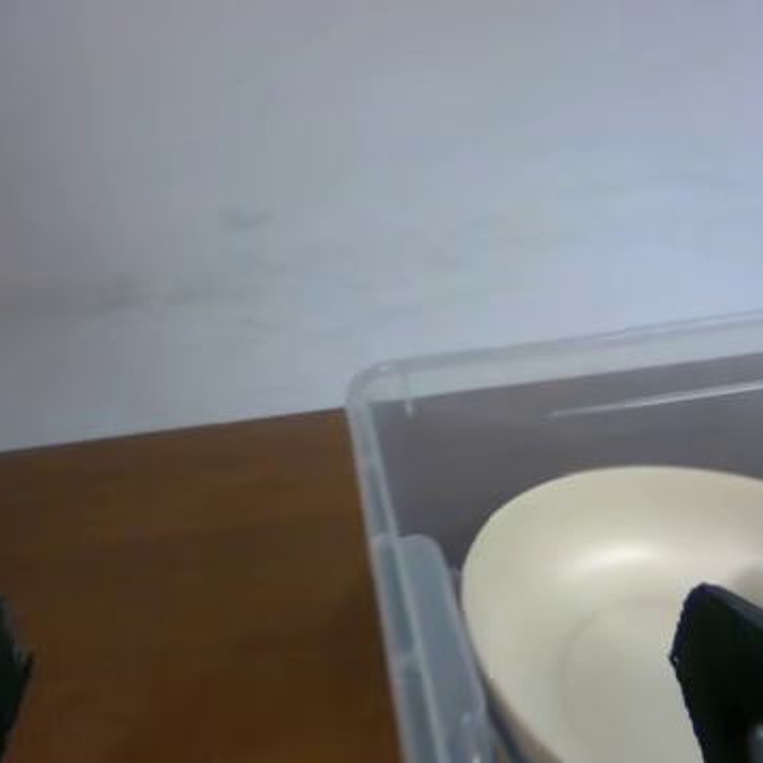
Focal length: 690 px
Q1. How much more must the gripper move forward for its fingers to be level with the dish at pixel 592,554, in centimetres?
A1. About 19.1 cm

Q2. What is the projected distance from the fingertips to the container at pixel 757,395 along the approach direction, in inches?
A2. About 10.0 in

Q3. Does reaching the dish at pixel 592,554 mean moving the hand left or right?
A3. Right

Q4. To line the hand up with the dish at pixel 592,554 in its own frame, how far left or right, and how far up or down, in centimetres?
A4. 11.4 cm to the right, 14.8 cm down

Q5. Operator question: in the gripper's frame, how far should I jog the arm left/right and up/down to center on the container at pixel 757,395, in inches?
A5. 8.4 in to the right, 3.7 in down

